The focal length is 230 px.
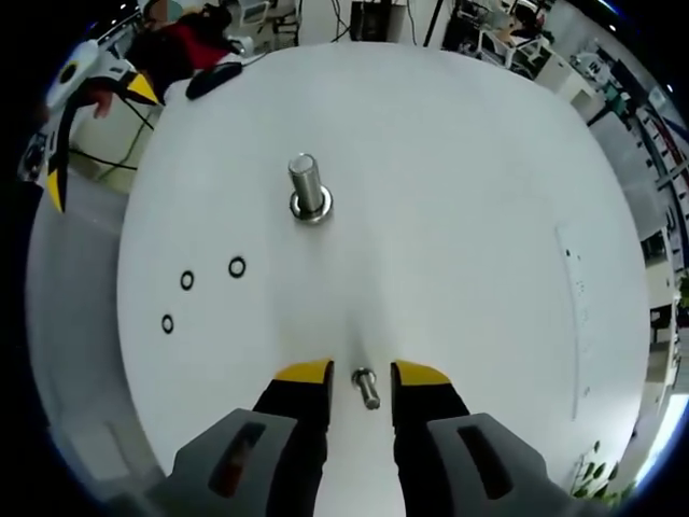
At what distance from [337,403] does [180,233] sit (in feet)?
0.734

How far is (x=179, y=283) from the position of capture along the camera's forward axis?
17.7cm

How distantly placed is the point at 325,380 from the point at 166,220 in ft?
0.804

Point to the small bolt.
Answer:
(366, 388)

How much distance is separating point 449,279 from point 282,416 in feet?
0.566

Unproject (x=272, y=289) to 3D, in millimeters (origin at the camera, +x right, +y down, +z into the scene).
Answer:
(-66, 21, 181)

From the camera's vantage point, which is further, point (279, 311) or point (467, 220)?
point (467, 220)

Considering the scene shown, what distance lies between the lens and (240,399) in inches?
6.19

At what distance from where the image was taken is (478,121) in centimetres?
24.6

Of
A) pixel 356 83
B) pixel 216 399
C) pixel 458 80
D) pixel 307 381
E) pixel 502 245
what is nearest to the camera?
pixel 307 381

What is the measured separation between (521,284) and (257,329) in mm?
258

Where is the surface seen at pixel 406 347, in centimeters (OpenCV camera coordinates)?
(4.4, 6.8, 17.5)

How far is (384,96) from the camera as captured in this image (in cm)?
24.3

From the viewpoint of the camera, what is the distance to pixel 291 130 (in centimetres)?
22.1

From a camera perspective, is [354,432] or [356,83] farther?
[356,83]

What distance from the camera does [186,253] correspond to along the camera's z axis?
0.184m

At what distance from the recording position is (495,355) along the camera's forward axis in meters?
0.175

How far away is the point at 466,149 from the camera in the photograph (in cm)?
22.8
